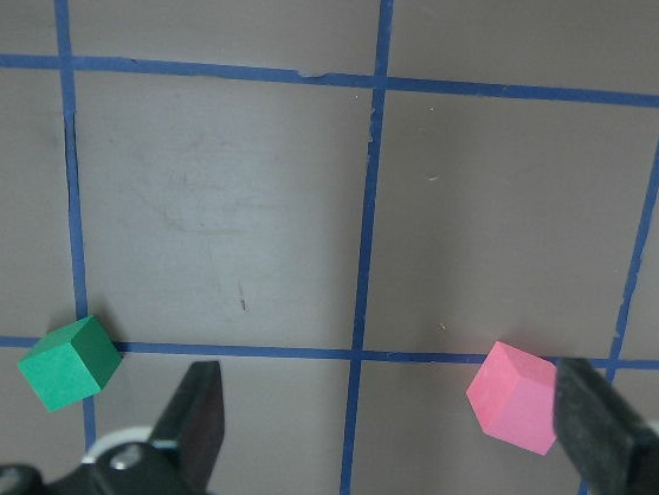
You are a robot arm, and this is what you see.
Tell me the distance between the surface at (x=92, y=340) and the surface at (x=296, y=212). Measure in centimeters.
My estimate is 19.9 centimeters.
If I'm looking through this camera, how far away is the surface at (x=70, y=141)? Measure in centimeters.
The depth is 44.1 centimeters.
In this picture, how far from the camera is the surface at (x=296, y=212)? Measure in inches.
Depth: 18.2 inches.
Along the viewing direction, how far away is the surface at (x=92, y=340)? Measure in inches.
Around 18.4 inches.
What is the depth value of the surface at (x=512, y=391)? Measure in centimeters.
44.6 centimeters.
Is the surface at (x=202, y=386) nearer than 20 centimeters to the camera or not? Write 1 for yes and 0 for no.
1
